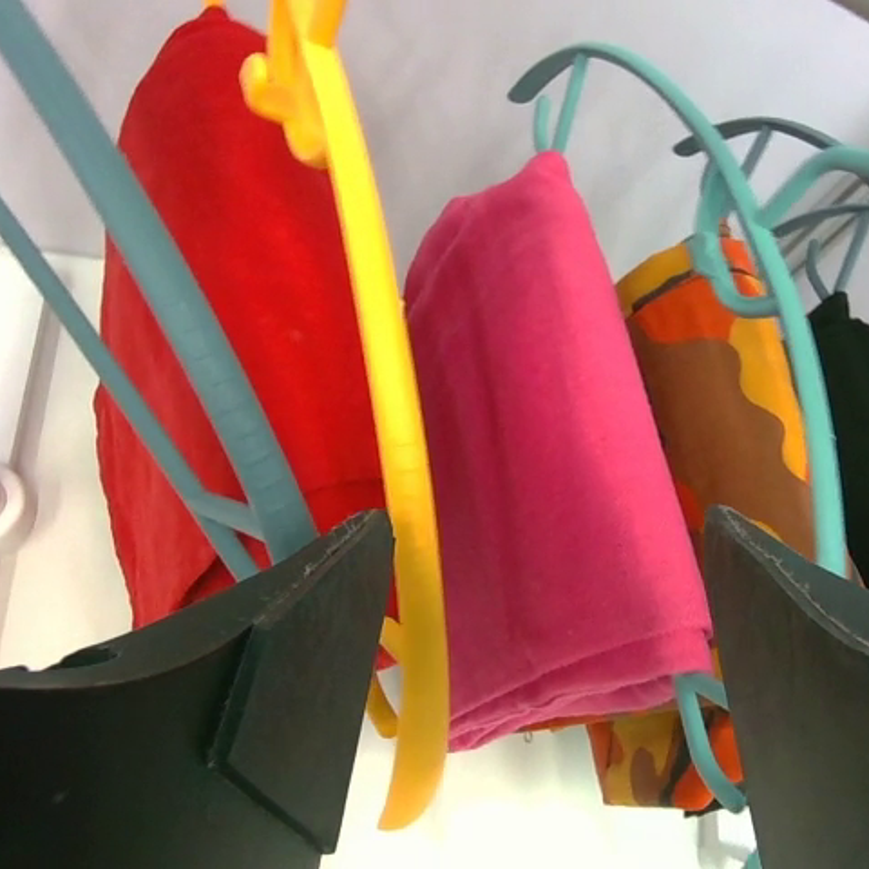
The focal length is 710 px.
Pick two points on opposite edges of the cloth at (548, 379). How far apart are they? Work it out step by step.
Actual size ≈ 25.7 cm
Edge pixels: (527, 165), (583, 715)
Size in the image = √((583 - 527)² + (715 - 165)²) = 553 px
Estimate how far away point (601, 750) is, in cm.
42.4
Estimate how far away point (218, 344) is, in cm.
14.6
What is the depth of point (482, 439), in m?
0.34
